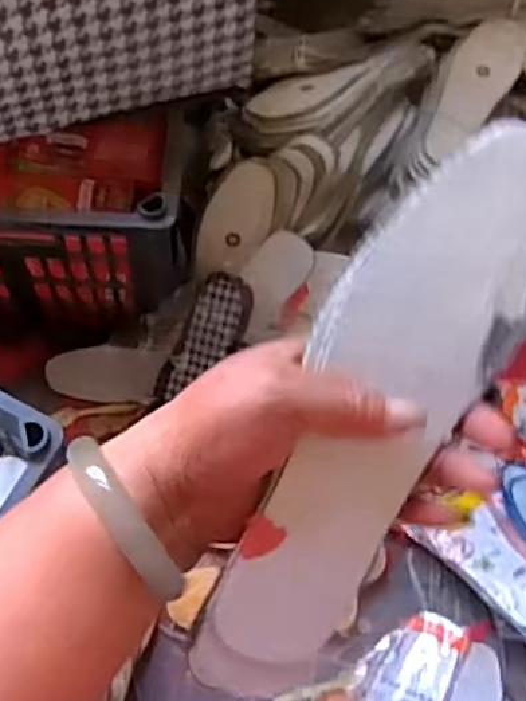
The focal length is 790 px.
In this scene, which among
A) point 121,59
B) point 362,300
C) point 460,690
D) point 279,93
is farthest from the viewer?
point 279,93

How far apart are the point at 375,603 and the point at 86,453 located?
59.5 cm

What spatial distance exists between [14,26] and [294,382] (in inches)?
18.28

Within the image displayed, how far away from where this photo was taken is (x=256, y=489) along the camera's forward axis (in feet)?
1.015

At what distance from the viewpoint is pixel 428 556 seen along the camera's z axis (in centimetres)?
85.8

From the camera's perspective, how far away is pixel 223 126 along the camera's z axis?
0.828 meters

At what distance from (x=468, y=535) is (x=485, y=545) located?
0.018 metres

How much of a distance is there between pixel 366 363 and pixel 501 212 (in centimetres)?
7.8

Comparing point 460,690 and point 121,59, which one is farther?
point 460,690

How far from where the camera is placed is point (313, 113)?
82.9 cm

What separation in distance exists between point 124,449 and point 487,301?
6.06 inches

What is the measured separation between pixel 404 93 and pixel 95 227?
402 mm

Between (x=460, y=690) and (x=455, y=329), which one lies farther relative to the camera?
(x=460, y=690)

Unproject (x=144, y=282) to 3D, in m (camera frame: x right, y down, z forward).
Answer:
(-0.132, -0.075, 0.862)

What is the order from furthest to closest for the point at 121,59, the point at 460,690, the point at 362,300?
the point at 460,690
the point at 121,59
the point at 362,300

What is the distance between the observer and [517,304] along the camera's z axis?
0.323 meters

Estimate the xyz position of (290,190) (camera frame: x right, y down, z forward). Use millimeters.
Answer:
(26, -164, 816)

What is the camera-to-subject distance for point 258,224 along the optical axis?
2.701 feet

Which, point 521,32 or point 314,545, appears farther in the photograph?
point 521,32

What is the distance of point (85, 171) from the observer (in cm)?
96.3

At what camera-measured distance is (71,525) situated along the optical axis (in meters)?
0.290

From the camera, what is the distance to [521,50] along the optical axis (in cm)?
90.8

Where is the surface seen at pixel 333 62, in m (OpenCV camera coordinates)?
(0.074, -0.314, 0.873)
